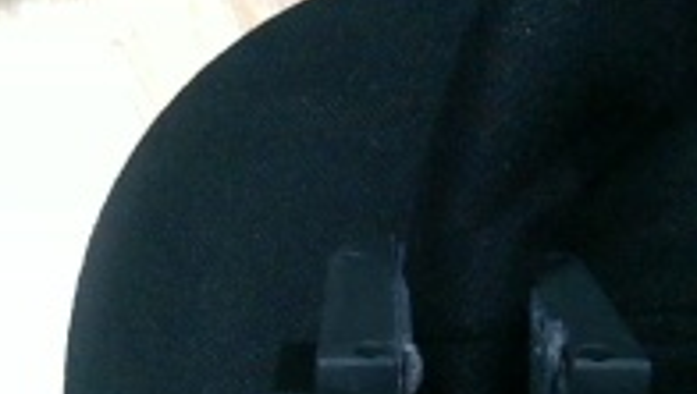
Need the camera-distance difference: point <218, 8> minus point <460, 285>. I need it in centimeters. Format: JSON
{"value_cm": 32.8}
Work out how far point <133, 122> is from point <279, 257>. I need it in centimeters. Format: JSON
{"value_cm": 26.8}
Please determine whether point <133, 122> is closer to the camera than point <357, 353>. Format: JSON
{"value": false}
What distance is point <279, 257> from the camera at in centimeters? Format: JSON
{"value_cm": 15.7}
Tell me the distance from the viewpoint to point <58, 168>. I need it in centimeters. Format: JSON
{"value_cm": 39.1}
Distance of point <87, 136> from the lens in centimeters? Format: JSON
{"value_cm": 39.8}
